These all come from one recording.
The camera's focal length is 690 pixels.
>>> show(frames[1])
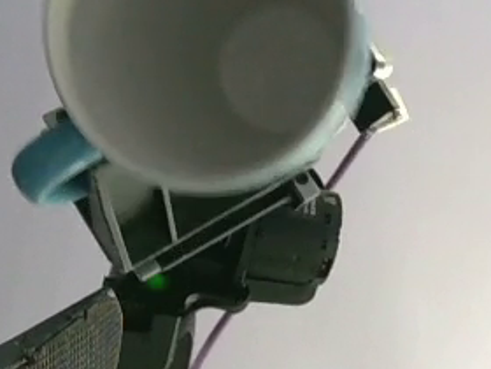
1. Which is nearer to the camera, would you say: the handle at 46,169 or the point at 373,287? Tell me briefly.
the handle at 46,169
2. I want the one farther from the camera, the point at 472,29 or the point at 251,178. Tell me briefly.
The point at 472,29 is more distant.
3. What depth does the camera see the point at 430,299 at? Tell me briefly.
Its depth is about 0.855 m.
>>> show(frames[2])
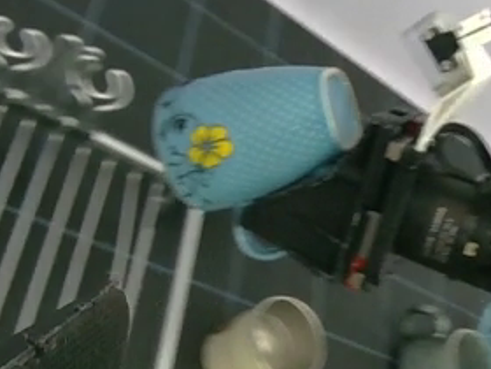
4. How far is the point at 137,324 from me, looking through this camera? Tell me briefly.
Maybe 0.612 m.
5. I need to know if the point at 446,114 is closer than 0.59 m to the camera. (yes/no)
yes
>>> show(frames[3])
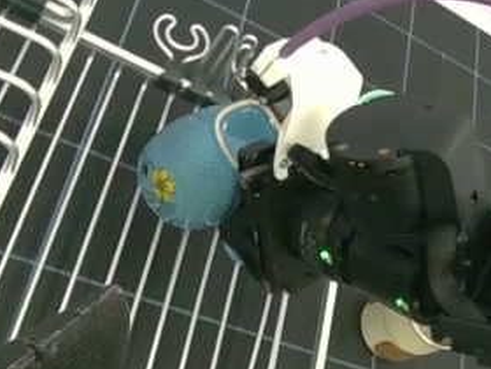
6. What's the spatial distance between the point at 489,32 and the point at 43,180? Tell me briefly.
Just about 0.647 m.
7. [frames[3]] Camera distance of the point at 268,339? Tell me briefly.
Close to 0.604 m.
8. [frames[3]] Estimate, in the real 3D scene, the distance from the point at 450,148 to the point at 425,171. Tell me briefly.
Roughly 0.015 m in a straight line.
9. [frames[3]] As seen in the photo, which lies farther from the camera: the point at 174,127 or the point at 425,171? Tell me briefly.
The point at 174,127 is more distant.
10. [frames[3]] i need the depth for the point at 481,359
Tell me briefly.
0.319 m.
